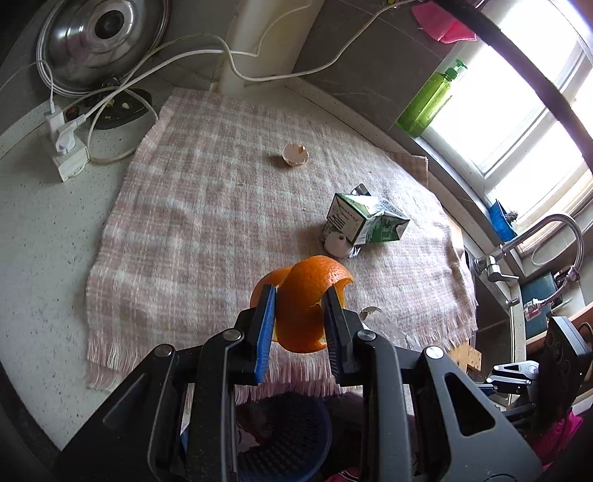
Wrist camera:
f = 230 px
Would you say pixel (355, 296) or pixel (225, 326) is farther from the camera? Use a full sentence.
Of the two, pixel (355, 296) and pixel (225, 326), the farther is pixel (355, 296).
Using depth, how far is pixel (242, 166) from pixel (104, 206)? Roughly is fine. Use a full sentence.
The distance of pixel (242, 166) from pixel (104, 206) is about 20 centimeters.
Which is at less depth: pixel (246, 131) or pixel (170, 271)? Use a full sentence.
For pixel (246, 131) versus pixel (170, 271), closer to the camera is pixel (170, 271).
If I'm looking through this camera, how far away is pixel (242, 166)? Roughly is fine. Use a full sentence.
The distance between the lens and pixel (242, 166) is 32 centimeters.
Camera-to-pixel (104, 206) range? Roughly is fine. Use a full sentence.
Pixel (104, 206) sits 20 centimeters from the camera.
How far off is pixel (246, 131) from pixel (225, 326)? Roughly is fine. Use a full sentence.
The estimated distance from pixel (246, 131) to pixel (225, 326) is 31 centimeters.
